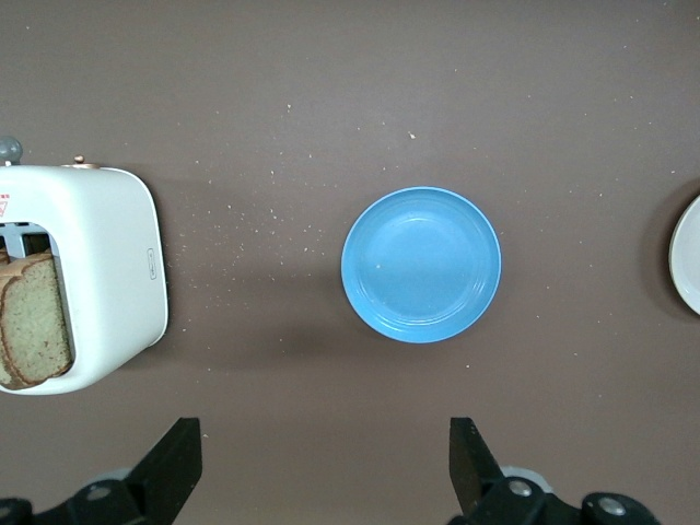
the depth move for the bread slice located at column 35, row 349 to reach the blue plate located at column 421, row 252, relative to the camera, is farther
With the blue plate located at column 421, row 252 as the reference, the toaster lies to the left in the picture.
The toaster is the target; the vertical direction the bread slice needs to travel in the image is up.
